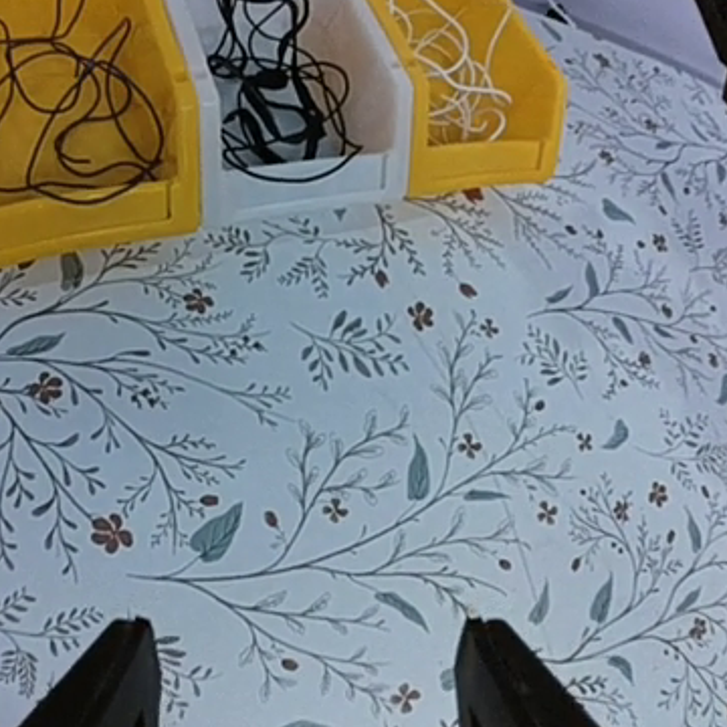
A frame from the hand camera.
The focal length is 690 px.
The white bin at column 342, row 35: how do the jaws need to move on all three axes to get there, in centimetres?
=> right: 2.0 centimeters; up: 6.4 centimeters; forward: 36.1 centimeters
